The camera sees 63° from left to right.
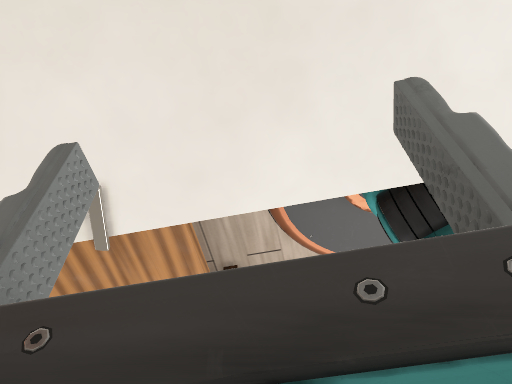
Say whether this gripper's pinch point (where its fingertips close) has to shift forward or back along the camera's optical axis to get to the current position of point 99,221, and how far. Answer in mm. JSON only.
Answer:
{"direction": "forward", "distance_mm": 308}

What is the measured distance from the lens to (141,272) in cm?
105.2

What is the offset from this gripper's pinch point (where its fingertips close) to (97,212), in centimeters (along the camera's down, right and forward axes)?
(4.2, -16.3, 30.0)

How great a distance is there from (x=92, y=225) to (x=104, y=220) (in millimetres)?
15

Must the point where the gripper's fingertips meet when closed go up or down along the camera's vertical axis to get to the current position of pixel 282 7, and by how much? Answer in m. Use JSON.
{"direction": "up", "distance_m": 0.130}

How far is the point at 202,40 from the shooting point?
356mm

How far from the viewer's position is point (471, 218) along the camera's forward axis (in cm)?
9.6

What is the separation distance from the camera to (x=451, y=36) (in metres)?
0.361

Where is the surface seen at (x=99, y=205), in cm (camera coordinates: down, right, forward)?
(1.4, -16.6, 44.6)

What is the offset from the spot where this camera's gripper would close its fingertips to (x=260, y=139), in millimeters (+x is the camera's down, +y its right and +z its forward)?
(-32, 11, 263)

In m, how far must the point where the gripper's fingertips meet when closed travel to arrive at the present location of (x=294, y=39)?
0.237

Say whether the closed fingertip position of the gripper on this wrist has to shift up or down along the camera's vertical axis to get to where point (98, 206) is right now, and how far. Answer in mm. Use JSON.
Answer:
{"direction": "down", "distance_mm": 35}

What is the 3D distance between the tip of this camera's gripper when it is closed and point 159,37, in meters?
0.241

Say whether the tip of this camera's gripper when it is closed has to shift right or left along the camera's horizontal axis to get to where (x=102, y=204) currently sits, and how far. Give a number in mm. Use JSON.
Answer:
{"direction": "left", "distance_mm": 156}

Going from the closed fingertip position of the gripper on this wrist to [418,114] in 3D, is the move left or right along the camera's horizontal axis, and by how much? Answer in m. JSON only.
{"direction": "right", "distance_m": 0.054}

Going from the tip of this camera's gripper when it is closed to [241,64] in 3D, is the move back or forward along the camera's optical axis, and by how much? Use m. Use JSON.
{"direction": "forward", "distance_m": 0.218}

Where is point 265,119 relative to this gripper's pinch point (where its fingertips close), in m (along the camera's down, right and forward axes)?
(-0.049, 0.016, 0.251)

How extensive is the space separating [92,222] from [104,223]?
1.3cm

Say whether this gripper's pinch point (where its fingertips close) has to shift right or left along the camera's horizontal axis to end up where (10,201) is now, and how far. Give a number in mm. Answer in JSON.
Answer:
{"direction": "left", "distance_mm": 65}

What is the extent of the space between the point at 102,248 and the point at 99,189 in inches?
3.32
